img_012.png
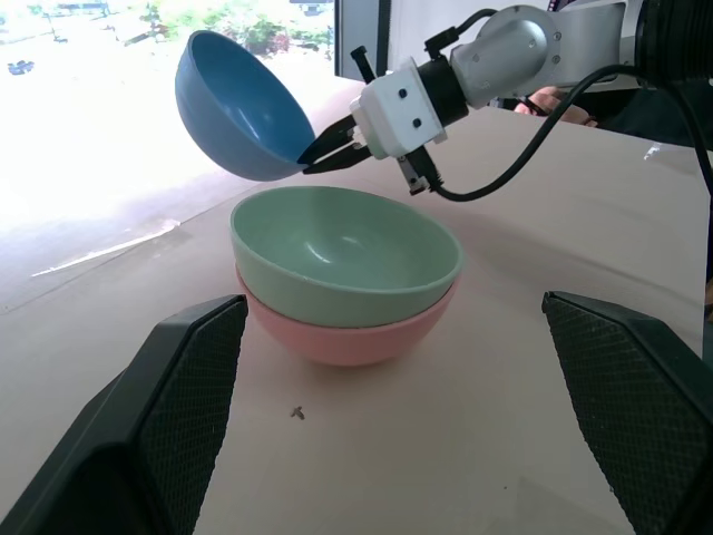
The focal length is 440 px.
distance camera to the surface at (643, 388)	68 millimetres
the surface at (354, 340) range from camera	211 millimetres
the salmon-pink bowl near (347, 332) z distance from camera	207 millimetres
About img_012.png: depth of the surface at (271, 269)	199 millimetres
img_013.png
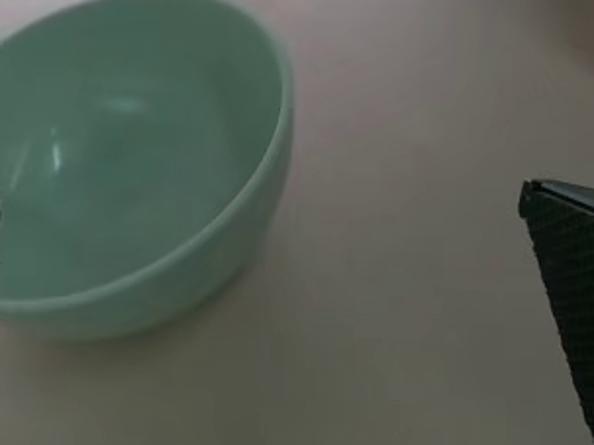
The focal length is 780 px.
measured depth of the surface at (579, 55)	265 millimetres
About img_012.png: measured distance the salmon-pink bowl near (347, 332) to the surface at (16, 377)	194 millimetres
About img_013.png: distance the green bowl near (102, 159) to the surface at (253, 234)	86 millimetres
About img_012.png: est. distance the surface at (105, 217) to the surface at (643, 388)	425 millimetres
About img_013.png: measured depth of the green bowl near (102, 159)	275 millimetres
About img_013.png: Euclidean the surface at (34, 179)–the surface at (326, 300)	117 millimetres
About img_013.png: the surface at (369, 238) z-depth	236 millimetres
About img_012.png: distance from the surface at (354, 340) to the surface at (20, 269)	281 millimetres
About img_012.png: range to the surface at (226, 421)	87 millimetres
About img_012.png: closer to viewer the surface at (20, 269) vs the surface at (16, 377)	the surface at (16, 377)
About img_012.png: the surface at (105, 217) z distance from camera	389 millimetres
